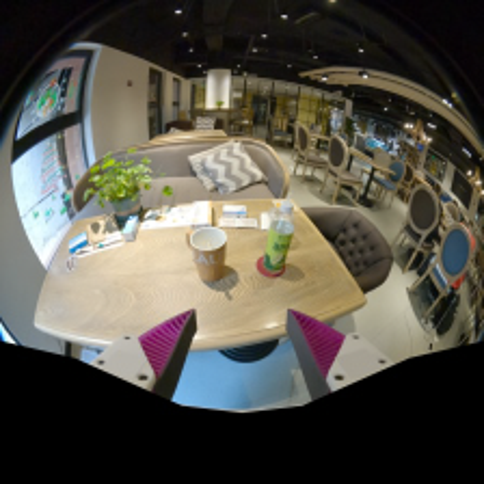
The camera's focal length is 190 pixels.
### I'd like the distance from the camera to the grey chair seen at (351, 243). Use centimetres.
approximately 96.5 cm

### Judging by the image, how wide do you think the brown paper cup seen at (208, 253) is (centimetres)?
approximately 7.2 cm

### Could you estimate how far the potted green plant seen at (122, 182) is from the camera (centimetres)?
approximately 56.4 cm

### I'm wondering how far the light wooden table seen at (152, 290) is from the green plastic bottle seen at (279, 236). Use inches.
approximately 14.5 in

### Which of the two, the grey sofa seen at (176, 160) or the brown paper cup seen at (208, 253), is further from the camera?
the grey sofa

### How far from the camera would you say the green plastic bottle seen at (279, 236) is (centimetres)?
approximately 45.1 cm

